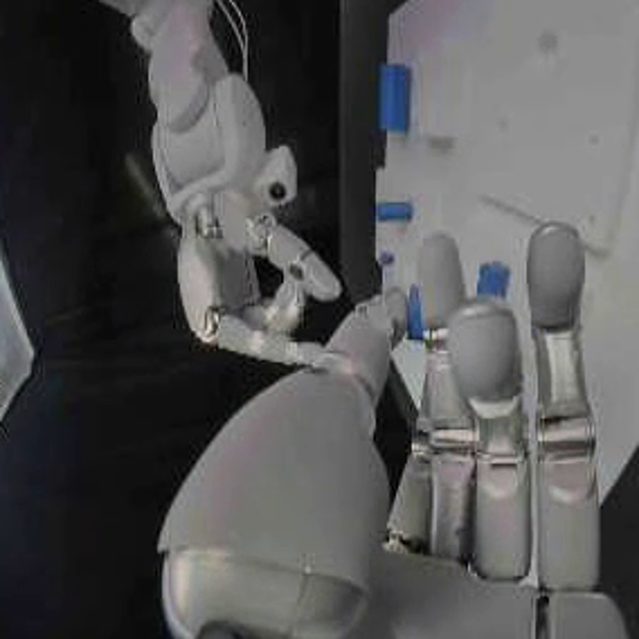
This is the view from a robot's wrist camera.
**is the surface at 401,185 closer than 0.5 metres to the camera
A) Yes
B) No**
A

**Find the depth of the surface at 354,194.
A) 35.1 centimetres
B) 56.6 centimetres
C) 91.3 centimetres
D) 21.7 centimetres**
B

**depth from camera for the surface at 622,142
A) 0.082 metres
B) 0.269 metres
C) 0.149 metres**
A

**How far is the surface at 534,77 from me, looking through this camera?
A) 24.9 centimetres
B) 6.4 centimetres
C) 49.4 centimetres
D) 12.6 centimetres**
D

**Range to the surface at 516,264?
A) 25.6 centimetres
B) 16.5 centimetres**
B

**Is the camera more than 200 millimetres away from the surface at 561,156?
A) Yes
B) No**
B

